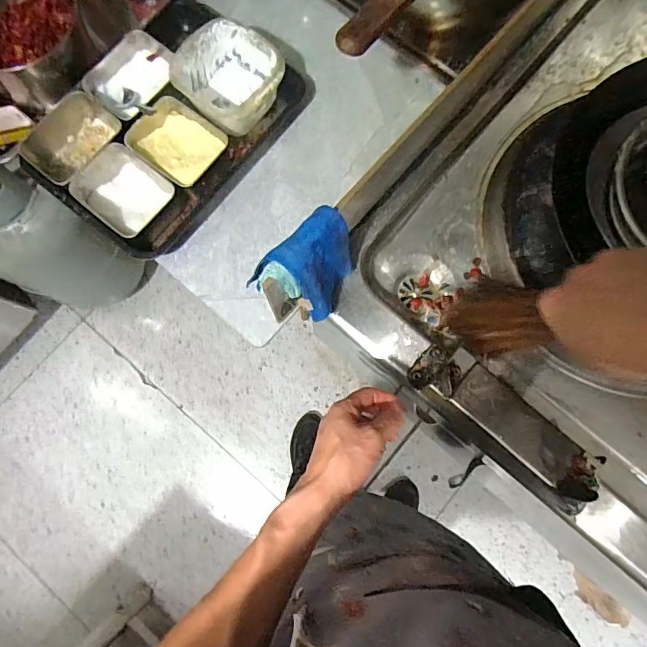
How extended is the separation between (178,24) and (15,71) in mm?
271

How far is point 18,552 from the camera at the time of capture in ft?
4.11

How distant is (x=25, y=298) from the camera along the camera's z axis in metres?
1.29

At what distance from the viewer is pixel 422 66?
0.75m

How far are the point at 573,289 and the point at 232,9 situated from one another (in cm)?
76.7

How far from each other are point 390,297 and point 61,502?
1206 millimetres

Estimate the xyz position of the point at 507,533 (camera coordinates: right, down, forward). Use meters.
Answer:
(0.522, 0.596, 1.266)

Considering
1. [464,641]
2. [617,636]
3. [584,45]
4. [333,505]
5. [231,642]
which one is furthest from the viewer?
[617,636]

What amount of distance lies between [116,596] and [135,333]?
0.75 metres

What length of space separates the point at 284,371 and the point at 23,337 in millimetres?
809

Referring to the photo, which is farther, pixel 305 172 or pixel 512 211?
pixel 305 172

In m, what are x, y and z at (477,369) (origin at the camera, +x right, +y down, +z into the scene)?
(0.184, 0.056, 0.535)

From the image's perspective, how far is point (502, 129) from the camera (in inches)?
26.76

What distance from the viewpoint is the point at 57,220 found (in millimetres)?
985

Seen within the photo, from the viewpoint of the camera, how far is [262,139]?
2.382 feet

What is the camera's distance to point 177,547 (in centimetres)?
127.4

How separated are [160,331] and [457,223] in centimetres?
104.1

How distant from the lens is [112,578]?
1.24 meters

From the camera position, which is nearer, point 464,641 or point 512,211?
point 464,641

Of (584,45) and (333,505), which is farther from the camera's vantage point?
(584,45)

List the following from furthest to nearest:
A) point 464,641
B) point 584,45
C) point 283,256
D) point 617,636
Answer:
1. point 617,636
2. point 584,45
3. point 283,256
4. point 464,641

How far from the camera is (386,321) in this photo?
1.957 feet

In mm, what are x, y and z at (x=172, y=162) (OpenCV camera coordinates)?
(-229, -245, 677)
